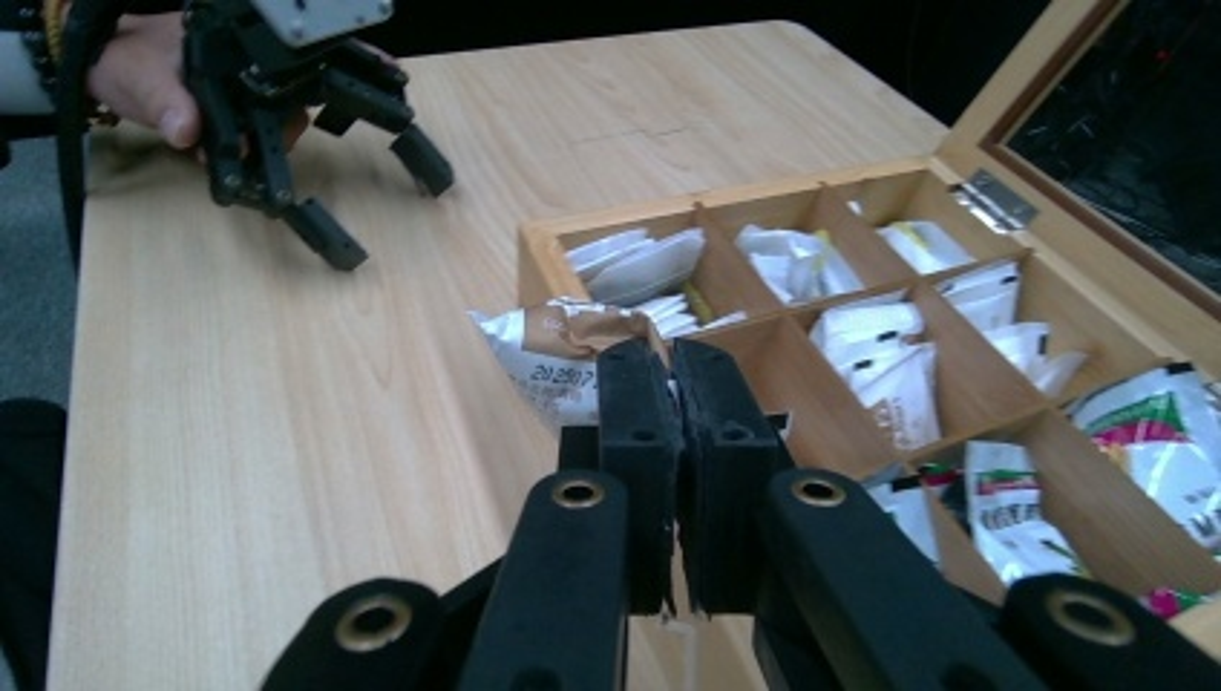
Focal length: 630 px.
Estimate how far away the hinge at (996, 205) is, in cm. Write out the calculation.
Physical size ≈ 3.7 cm
Edge pixels: (965, 182), (1025, 227)
Apparent size = √((1025 - 965)² + (227 - 182)²) = 75 px
Depth = focal length × physical size / apparent size = 630 × 3.7 / 75 = 31.1 cm
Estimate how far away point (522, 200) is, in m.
0.392
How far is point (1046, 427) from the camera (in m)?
0.222
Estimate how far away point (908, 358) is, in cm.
25.1
